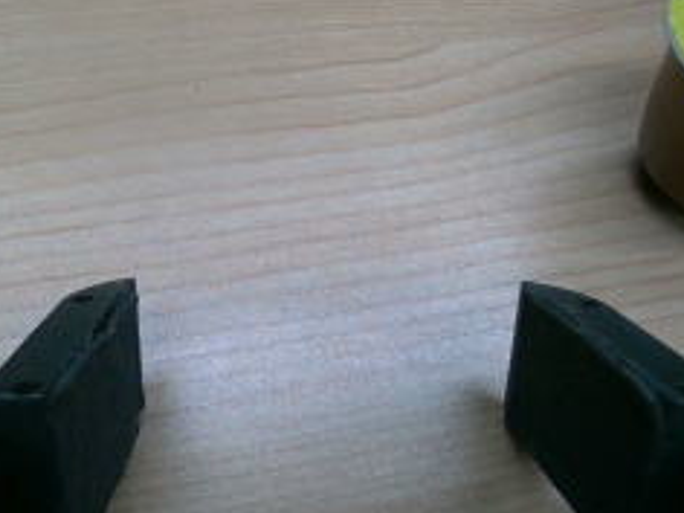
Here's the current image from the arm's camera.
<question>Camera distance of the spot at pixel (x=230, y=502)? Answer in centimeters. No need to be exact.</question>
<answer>10 cm.</answer>
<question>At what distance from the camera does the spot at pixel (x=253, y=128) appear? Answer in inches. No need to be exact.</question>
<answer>6 in.</answer>
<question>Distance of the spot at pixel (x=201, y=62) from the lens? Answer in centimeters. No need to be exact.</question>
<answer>15 cm.</answer>
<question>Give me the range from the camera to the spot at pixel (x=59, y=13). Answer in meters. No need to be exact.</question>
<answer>0.16 m.</answer>
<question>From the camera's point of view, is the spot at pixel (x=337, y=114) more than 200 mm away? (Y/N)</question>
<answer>N.</answer>
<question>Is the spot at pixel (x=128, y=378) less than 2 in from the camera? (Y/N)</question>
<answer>N.</answer>
